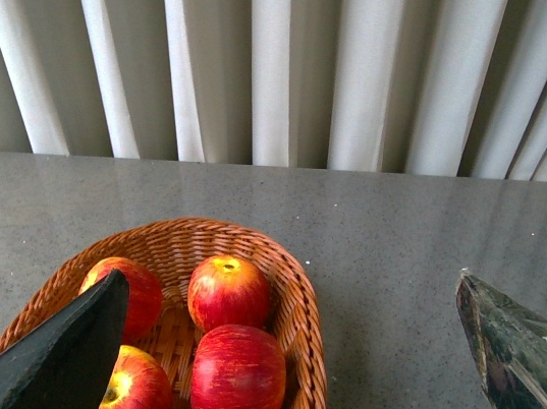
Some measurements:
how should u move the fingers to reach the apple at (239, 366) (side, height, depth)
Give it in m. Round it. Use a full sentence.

That's 0.02 metres to the left, 0.15 metres down and 0.09 metres forward.

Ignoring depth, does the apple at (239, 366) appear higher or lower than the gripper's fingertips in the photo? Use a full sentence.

The apple at (239, 366) is lower in the photo.

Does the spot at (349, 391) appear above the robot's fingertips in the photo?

No.

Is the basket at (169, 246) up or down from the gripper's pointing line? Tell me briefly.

You'd move down.

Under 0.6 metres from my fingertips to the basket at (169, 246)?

yes

